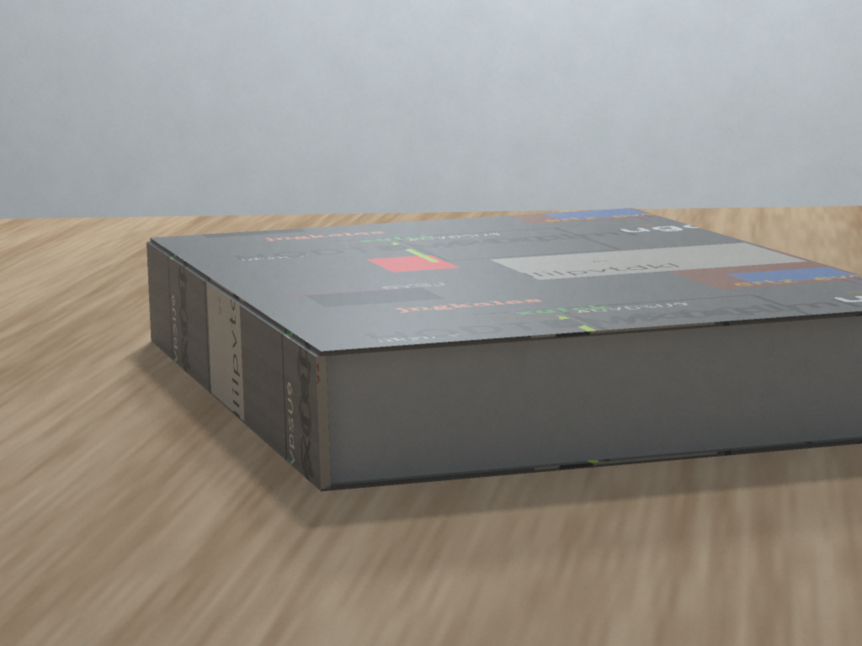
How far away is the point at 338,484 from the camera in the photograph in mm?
505

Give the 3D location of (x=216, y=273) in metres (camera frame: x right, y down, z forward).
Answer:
(-0.050, -0.011, 0.613)

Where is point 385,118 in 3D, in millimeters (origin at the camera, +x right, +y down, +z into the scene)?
(-53, -242, 3121)

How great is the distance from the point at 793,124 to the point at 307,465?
2.561 metres

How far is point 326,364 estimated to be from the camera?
1.644 feet

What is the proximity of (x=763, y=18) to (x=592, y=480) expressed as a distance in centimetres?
255.8

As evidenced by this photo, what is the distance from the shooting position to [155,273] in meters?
0.676

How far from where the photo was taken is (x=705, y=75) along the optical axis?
3037mm

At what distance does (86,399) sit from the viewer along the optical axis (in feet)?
1.996

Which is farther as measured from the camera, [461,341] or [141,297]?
[141,297]

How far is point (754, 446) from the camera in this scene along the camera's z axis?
1.736ft

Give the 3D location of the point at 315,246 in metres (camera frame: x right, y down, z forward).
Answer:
(-0.029, -0.019, 0.659)

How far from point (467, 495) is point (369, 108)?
104.06 inches

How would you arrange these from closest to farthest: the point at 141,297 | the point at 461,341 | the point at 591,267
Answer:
1. the point at 461,341
2. the point at 591,267
3. the point at 141,297

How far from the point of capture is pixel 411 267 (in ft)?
2.016

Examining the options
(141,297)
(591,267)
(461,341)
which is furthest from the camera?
(141,297)

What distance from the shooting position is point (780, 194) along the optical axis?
3.040m

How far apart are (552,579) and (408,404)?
8.3 cm

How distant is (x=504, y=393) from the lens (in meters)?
0.514

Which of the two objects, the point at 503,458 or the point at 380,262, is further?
the point at 380,262

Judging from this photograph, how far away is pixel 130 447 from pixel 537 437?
0.299ft

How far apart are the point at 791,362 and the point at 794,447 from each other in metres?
0.017
